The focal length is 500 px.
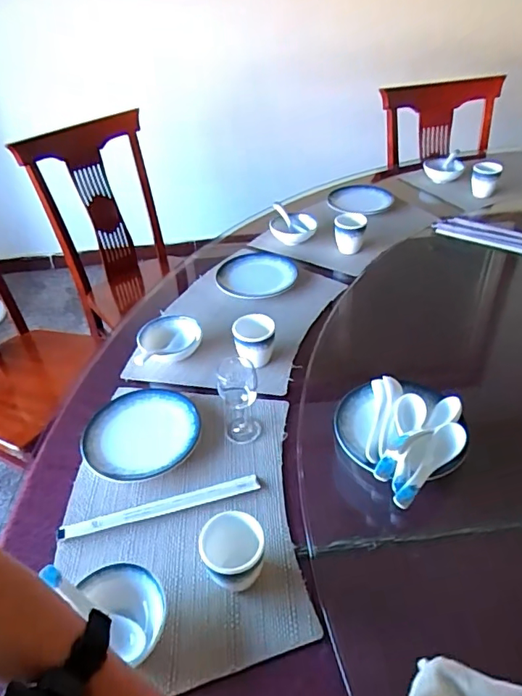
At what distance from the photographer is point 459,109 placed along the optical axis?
75.25 inches

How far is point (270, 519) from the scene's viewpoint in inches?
25.96

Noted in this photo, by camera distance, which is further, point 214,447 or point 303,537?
point 214,447

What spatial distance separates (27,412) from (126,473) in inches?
26.80

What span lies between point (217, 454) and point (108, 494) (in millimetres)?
162

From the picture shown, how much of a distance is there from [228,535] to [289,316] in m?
0.548

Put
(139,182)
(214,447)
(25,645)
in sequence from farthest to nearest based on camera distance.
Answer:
(139,182) → (214,447) → (25,645)

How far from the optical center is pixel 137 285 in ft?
5.963

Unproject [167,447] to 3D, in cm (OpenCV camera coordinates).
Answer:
(-14.1, 15.0, 76.2)

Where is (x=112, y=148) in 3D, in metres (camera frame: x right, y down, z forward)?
(-0.519, -0.697, 1.719)

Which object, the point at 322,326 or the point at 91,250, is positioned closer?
the point at 322,326

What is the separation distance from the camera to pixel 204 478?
72.0 cm

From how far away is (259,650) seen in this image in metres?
0.551

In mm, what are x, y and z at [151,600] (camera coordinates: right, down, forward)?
(-121, 280, 563)

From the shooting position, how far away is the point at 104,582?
1.902 feet

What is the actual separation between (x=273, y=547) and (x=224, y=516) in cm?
9.4

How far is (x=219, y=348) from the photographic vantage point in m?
0.915

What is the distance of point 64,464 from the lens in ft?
2.514

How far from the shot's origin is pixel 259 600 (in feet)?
1.941

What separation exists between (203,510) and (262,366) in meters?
0.287

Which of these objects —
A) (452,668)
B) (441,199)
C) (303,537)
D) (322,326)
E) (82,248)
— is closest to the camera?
(452,668)

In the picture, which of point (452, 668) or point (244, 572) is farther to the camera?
point (244, 572)

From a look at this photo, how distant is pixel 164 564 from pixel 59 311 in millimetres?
2023
